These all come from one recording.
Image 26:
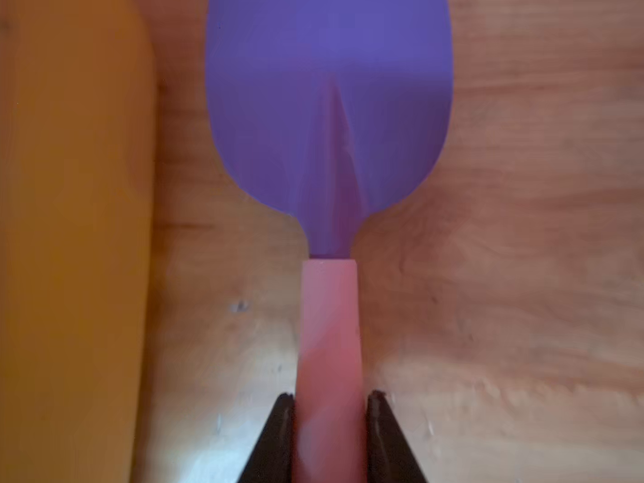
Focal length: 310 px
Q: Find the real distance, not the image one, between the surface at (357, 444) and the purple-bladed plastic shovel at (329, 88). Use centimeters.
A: Approximately 9.3 centimetres.
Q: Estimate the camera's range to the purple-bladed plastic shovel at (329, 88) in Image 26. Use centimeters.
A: Approximately 9.3 centimetres.
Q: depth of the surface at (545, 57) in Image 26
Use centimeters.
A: Approximately 10.2 centimetres.
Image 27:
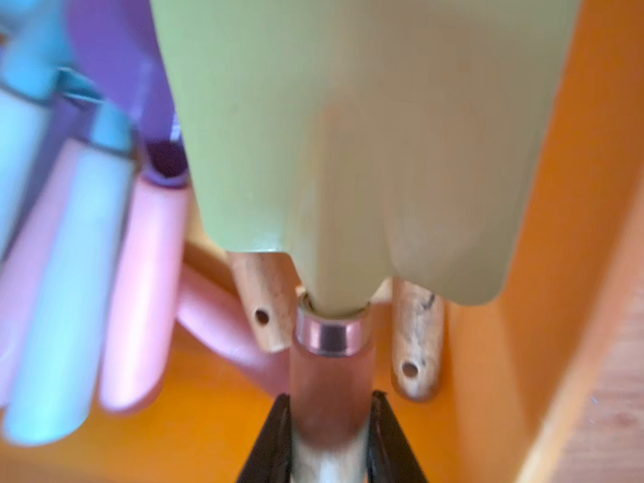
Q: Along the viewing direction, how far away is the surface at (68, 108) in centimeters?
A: Approximately 11.1 centimetres.
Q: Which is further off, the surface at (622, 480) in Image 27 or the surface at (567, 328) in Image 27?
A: The surface at (622, 480) in Image 27.
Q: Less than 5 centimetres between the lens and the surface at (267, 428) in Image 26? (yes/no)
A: No.
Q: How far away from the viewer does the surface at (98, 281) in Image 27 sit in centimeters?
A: Approximately 11.9 centimetres.
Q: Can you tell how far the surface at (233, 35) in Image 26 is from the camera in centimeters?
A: Approximately 9.4 centimetres.
